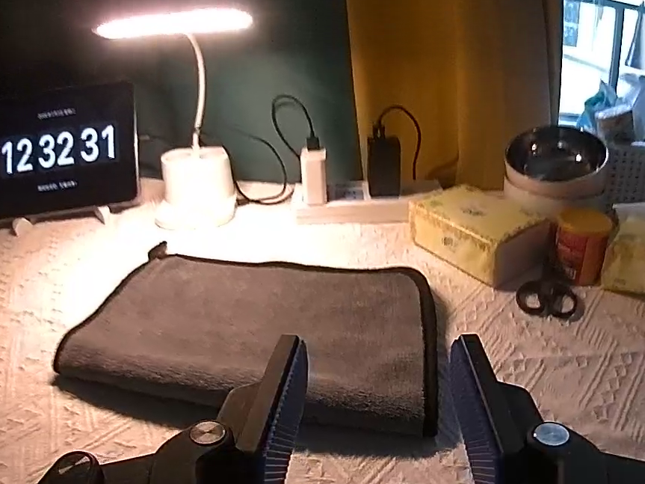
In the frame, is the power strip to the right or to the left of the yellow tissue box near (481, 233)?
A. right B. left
B
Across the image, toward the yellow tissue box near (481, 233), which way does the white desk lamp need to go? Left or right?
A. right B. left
A
